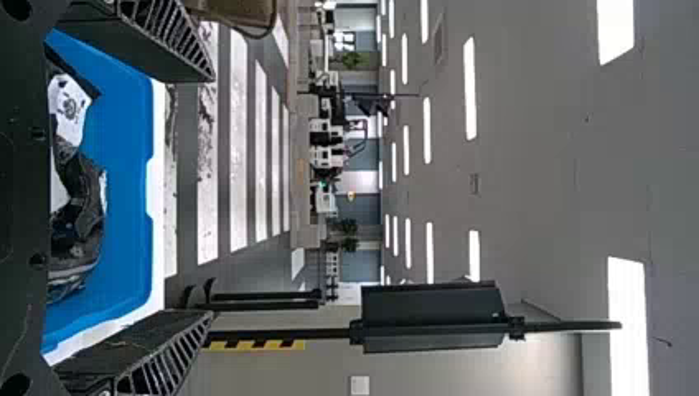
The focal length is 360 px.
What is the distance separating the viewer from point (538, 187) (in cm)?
285.6

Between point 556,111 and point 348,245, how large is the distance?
29.809ft

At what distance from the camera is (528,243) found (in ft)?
9.927

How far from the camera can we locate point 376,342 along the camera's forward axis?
1706 millimetres

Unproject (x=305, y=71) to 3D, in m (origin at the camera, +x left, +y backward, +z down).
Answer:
(0.963, -7.723, -2.694)

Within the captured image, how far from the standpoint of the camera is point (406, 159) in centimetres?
841.3

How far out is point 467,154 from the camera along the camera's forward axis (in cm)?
445.3

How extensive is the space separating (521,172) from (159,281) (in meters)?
3.129

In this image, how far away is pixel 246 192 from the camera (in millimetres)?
3774

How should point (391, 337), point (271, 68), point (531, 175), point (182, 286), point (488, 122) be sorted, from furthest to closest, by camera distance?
point (271, 68) > point (488, 122) > point (531, 175) > point (182, 286) > point (391, 337)

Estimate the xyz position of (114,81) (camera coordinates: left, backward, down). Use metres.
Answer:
(0.319, -0.478, -0.155)

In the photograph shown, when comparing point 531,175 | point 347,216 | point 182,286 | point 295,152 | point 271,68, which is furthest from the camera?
point 347,216

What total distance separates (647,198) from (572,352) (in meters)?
1.168

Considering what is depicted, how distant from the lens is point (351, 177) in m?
11.243

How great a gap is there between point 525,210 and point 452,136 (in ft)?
7.174

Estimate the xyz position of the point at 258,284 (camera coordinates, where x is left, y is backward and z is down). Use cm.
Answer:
(106.6, -411.9, 102.7)

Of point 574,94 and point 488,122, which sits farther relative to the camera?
point 488,122

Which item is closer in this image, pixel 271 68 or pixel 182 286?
pixel 182 286

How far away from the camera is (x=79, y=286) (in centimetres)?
44.2

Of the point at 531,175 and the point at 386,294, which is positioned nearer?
the point at 386,294

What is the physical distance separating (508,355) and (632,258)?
3.195 feet

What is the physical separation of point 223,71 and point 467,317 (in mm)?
2797

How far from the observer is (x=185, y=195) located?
93.57 inches
